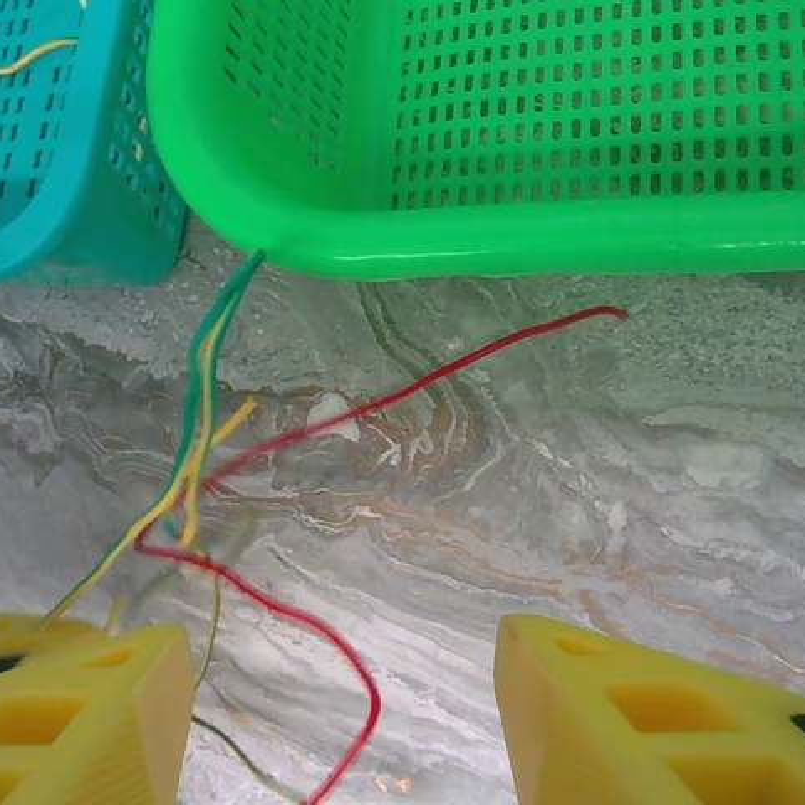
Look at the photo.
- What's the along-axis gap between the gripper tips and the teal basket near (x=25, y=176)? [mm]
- Approximately 259 mm.
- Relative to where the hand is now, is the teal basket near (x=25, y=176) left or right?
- Left.
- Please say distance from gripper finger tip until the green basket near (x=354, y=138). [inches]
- Approximately 8.3 in.
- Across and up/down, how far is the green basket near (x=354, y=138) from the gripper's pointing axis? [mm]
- 7 mm to the right, 57 mm up.
